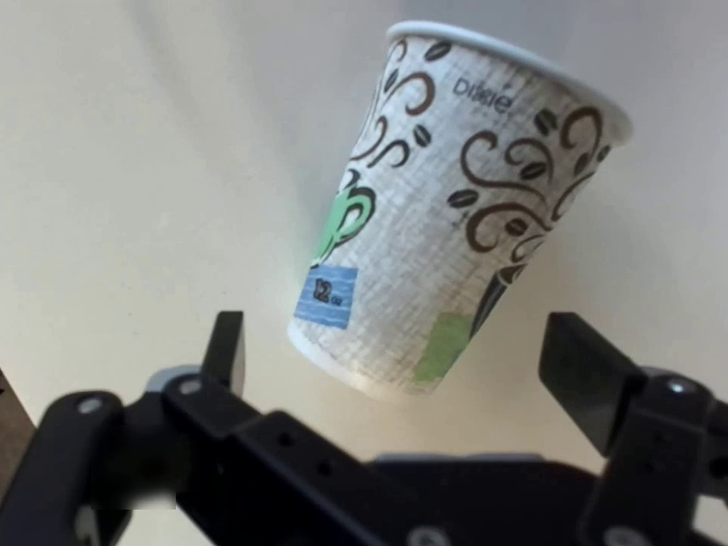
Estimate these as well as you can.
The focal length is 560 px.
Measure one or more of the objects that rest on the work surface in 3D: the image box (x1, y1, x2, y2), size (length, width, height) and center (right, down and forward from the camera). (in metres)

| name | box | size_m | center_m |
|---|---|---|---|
| patterned paper cup | [288, 22, 632, 398] | [0.113, 0.073, 0.081] | [0.017, -0.015, 0.209] |

